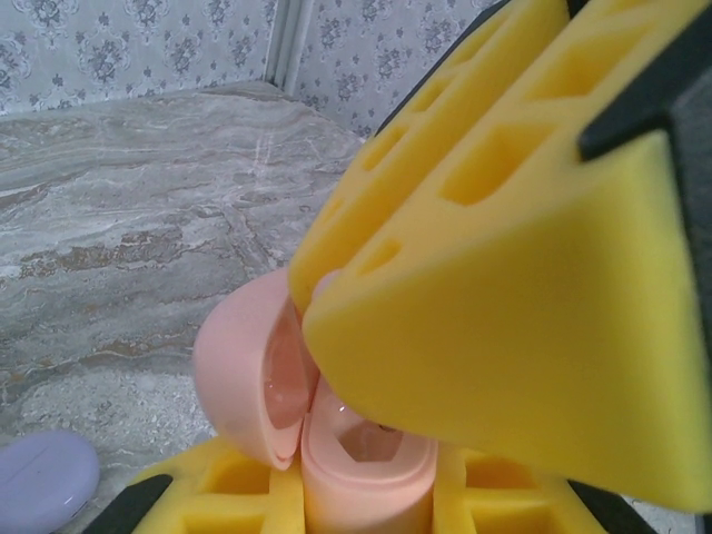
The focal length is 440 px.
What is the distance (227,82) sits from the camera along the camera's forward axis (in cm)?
70.4

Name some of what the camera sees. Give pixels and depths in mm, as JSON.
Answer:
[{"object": "lid", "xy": [247, 377], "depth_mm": 55}, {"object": "lilac disc", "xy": [39, 475], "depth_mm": 207}, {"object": "pink charging case", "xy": [357, 473], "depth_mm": 58}]

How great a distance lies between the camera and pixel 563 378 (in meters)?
0.036

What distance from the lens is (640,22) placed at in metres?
0.037

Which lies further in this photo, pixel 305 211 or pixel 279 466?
pixel 305 211

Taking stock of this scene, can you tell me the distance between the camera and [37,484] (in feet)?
0.672

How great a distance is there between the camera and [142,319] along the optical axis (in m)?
0.313

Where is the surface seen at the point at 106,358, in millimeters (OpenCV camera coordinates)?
(-167, 59, 283)

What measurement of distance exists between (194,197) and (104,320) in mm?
171

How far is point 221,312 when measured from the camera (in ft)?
0.215

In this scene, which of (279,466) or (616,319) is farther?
(279,466)

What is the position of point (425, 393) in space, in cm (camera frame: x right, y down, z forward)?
(0.7, 1.3, 4.6)

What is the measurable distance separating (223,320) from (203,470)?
0.072 feet

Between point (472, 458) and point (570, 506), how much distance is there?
0.60 inches

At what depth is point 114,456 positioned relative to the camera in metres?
0.242

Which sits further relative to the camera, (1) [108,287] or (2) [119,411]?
(1) [108,287]

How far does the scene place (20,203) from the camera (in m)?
0.357

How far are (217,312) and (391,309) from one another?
3.5cm
